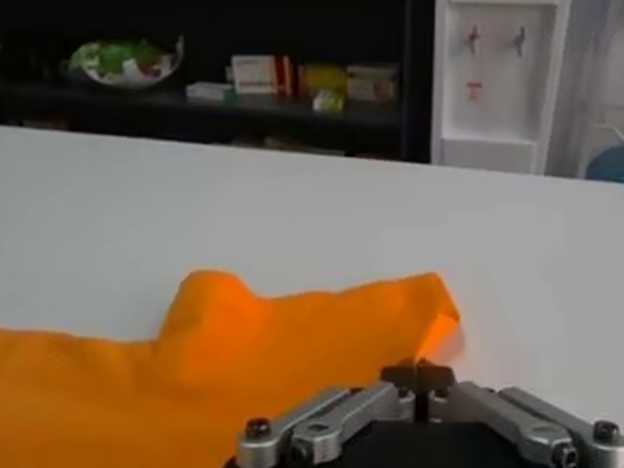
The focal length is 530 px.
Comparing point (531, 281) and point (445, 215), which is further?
point (445, 215)

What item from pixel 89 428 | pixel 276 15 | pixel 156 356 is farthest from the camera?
pixel 276 15

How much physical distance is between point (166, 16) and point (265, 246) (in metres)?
1.717

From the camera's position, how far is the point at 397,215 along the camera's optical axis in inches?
13.27

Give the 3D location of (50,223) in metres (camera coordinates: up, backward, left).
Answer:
(0.006, -0.369, 0.168)

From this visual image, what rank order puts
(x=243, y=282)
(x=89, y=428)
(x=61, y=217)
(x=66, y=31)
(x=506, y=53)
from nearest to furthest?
(x=89, y=428) → (x=243, y=282) → (x=61, y=217) → (x=506, y=53) → (x=66, y=31)

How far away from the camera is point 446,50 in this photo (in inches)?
48.04

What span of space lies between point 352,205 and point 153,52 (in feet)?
5.529

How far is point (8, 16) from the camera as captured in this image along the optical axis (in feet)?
6.677

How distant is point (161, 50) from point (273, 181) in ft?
5.457

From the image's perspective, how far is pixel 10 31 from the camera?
2057 millimetres

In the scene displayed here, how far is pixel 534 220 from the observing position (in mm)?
318

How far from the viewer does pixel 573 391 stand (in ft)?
0.668

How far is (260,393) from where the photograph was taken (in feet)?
0.732

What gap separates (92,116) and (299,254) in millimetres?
2048

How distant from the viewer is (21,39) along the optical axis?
80.05 inches

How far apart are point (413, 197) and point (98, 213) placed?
0.692 feet

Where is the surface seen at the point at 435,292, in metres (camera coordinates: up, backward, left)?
(-0.028, -0.249, -0.060)

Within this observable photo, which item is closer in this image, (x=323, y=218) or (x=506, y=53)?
(x=323, y=218)

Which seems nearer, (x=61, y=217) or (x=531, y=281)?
(x=531, y=281)

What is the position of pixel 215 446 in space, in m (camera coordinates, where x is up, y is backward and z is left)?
(-0.080, -0.203, 0.036)

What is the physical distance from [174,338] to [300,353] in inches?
2.25

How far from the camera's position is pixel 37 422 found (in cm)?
22.4
